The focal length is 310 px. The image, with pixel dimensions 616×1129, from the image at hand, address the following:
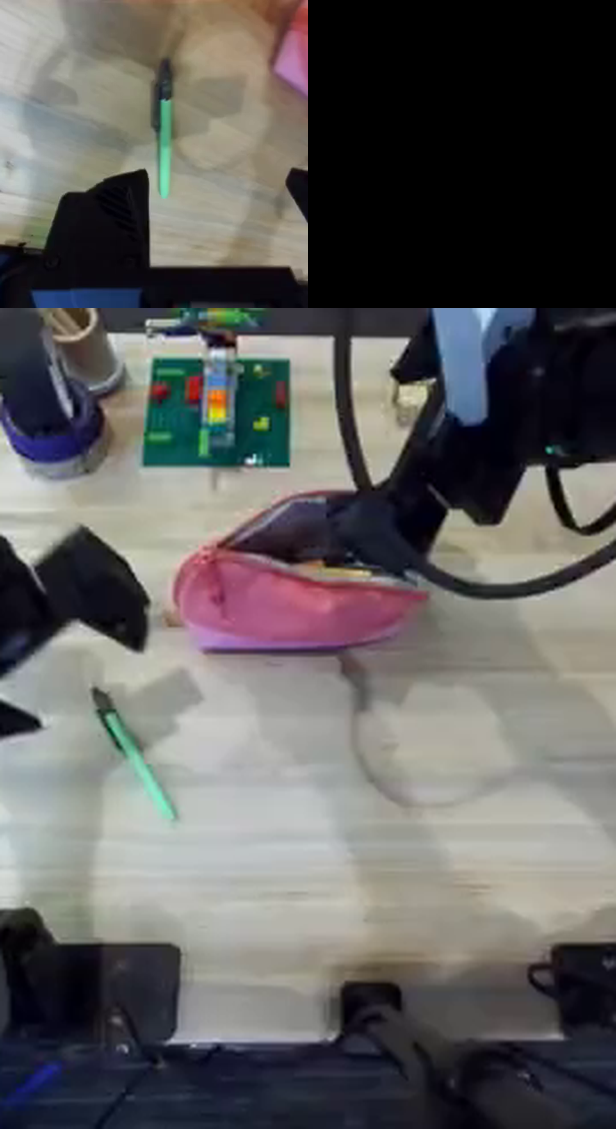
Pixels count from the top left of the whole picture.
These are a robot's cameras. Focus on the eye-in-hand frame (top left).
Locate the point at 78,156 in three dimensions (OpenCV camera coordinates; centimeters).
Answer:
(-6.6, 0.2, 26.8)

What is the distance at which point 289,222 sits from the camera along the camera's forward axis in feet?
1.48

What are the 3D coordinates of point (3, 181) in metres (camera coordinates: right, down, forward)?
(-0.125, 0.023, 0.256)

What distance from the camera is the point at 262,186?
38.2 cm

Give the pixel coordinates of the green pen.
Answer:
(165,149)

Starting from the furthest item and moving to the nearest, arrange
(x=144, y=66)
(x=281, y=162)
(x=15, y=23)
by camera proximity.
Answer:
(x=281, y=162) > (x=144, y=66) > (x=15, y=23)

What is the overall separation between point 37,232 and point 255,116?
24.5 cm

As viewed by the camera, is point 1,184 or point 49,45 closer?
point 49,45

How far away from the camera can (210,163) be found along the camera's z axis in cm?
32.9

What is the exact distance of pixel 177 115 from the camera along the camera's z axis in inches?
11.10

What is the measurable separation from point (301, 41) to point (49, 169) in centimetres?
23.1

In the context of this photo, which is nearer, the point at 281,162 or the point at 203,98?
the point at 203,98

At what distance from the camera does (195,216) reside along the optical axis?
370mm

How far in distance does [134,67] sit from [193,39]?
5.3 centimetres

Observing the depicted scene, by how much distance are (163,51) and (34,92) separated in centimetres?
10.3

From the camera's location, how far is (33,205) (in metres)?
0.28

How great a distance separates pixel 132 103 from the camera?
0.852 ft

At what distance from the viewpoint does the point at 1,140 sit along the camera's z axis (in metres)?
0.24
